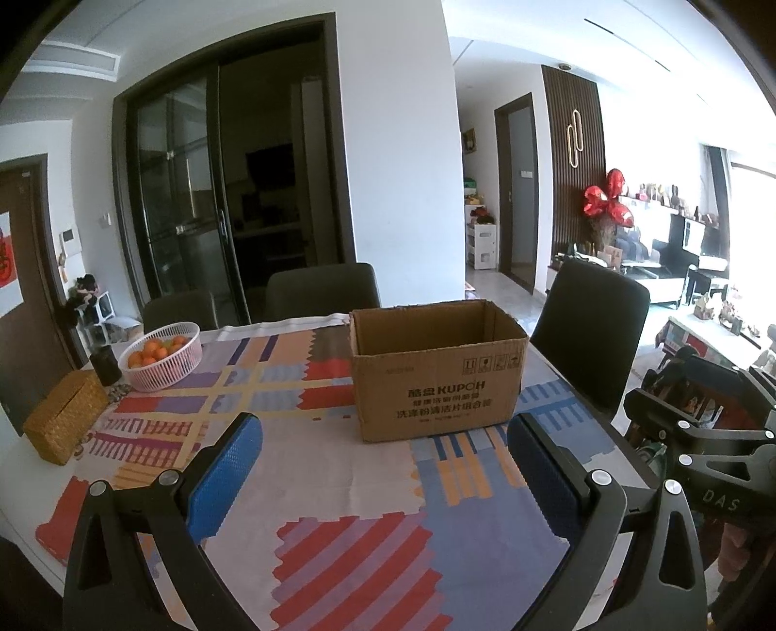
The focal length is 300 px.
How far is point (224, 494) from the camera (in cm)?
7.6
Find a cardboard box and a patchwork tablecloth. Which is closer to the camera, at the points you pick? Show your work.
Cardboard box: pixel (438, 368), depth ≈ 35.6 cm
Patchwork tablecloth: pixel (348, 544), depth ≈ 27.0 cm
Depths: 27.0 < 35.6
Closer to the camera: patchwork tablecloth
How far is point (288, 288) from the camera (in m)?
0.936
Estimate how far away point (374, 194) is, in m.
1.393
